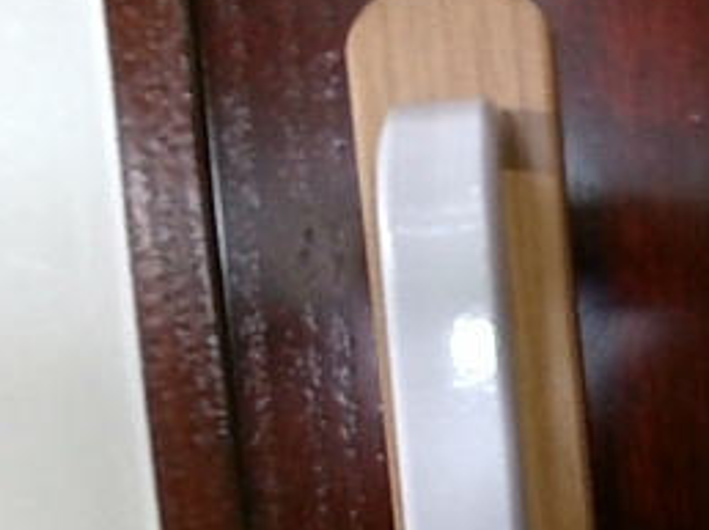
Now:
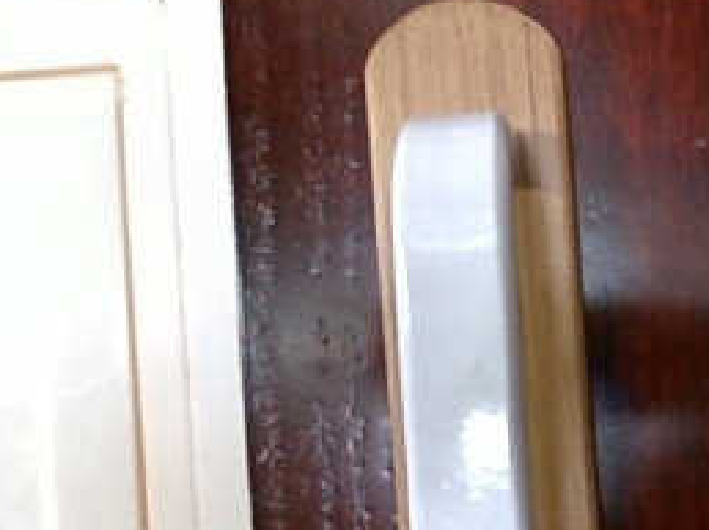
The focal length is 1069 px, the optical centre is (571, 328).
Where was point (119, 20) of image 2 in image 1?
out of view
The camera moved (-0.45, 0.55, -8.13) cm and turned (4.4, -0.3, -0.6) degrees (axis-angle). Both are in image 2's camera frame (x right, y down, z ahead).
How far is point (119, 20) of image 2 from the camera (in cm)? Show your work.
Same point in image 1: out of view, so can't triangulate
Depth ≈ 24.2 cm
